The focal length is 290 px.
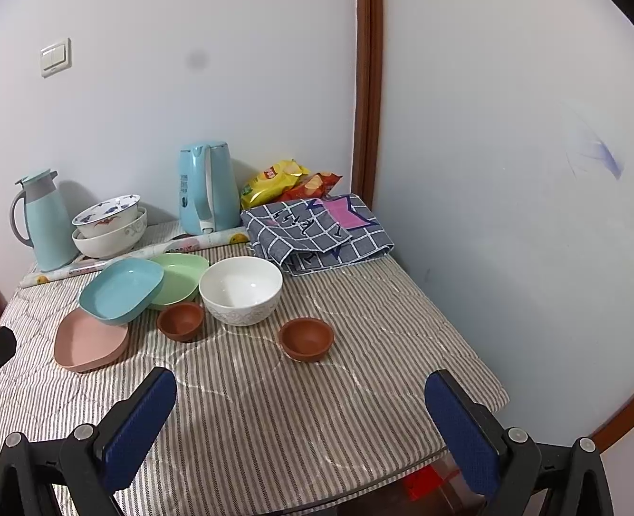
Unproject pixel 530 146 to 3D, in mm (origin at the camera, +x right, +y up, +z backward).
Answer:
(332, 182, -342)

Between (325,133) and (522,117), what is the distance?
530 millimetres

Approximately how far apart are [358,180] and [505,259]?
506 mm

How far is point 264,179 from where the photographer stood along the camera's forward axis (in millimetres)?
692

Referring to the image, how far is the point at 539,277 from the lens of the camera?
1.208 ft

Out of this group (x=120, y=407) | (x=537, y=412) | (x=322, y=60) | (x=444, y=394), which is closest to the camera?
(x=120, y=407)

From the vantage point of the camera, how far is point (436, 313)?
0.459 m

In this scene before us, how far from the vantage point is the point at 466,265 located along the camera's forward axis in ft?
1.748

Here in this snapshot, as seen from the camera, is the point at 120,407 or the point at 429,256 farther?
the point at 429,256

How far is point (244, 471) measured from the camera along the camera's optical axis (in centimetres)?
23.5

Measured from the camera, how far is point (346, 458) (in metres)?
0.256

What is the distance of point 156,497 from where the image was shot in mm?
189

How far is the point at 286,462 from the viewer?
0.816 ft

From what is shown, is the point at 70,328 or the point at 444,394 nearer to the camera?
the point at 444,394

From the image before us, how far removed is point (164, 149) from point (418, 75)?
624mm

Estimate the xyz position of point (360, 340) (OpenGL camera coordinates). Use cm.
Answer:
(6.2, -11.5, -39.9)

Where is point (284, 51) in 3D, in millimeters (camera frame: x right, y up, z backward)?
(-73, 527, -607)

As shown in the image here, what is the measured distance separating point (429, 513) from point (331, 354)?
2.741ft

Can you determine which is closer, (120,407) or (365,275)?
(120,407)

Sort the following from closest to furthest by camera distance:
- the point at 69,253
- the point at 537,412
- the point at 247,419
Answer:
the point at 247,419
the point at 537,412
the point at 69,253

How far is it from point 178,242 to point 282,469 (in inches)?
18.74

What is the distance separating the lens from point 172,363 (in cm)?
34.3

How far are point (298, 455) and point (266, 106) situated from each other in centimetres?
73.1
